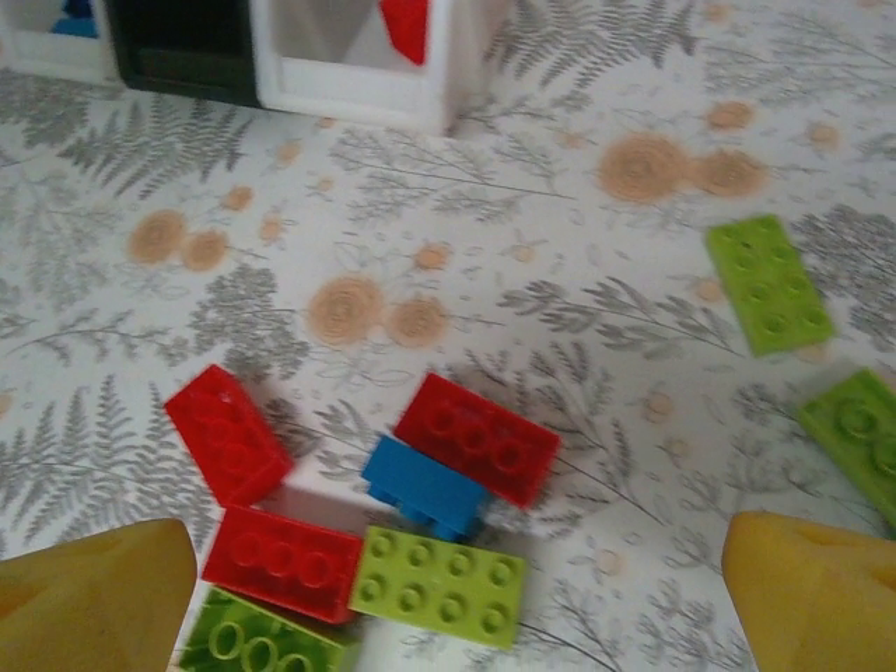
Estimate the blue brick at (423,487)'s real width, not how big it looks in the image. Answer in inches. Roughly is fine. 1 inch.
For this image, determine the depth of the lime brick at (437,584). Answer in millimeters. 206 millimeters.
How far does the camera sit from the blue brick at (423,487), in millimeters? 210 millimeters.
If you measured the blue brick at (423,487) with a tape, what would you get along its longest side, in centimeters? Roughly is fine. 5 centimeters.
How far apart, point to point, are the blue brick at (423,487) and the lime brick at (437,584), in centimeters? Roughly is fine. 4 centimeters.
